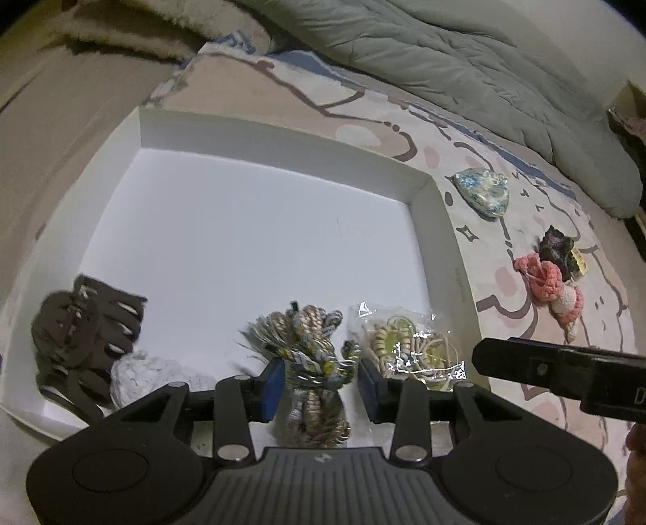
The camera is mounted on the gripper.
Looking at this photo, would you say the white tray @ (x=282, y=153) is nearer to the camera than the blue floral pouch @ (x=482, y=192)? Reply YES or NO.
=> YES
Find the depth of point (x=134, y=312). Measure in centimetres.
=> 16.0cm
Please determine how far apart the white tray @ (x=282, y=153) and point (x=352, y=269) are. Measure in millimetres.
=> 131mm
